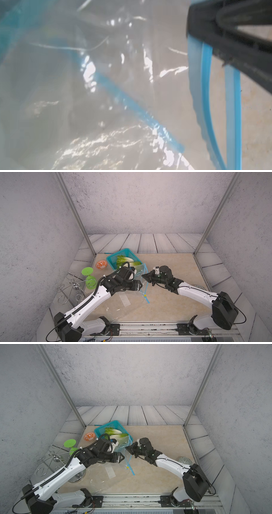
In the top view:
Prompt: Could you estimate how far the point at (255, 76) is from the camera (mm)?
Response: 80 mm

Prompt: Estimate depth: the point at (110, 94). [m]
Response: 0.285 m

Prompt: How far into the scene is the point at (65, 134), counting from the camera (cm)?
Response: 27.0 cm

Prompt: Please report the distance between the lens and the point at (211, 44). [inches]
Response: 3.3 in

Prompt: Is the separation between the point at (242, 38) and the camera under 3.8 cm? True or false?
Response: false

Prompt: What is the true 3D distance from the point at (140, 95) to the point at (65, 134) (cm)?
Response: 10.5 cm

